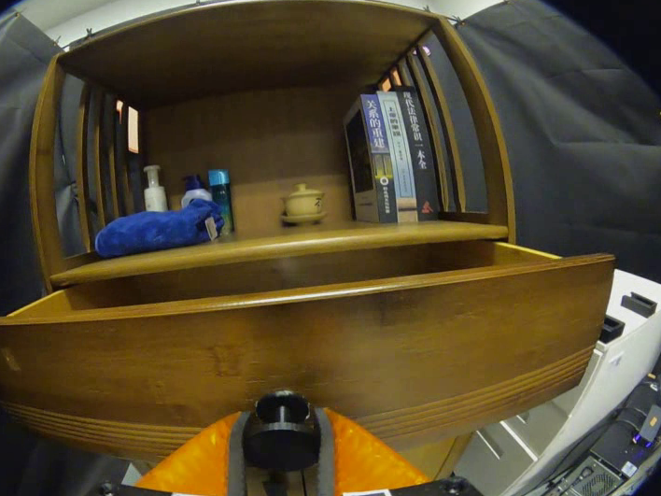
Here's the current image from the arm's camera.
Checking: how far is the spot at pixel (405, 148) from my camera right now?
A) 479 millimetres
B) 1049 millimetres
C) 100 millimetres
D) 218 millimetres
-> A
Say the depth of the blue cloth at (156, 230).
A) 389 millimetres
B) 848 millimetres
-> A
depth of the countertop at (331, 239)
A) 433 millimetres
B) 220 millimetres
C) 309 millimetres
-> C
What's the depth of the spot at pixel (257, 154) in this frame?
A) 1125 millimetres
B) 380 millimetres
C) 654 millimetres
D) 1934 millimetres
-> C
